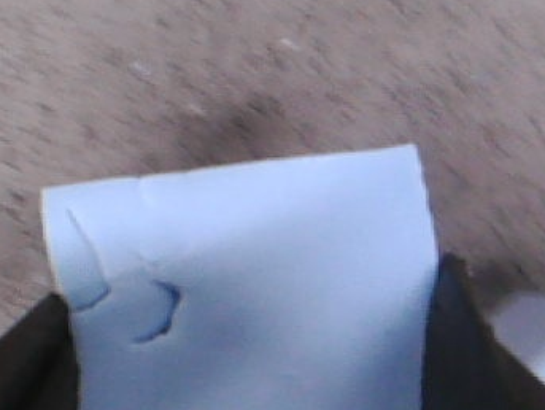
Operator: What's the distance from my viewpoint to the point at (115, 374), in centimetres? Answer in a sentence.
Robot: Its depth is about 12 cm.
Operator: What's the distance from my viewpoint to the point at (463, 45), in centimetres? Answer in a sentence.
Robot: Its depth is about 25 cm.
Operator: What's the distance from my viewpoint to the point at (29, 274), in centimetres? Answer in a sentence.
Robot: Its depth is about 23 cm.
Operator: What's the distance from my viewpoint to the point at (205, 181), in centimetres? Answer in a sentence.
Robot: Its depth is about 12 cm.
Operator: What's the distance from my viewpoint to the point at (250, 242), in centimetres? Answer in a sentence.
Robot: Its depth is about 12 cm.
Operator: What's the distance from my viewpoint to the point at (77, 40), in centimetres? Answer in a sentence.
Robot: Its depth is about 24 cm.
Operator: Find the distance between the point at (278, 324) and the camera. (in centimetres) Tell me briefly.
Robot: About 12 cm.
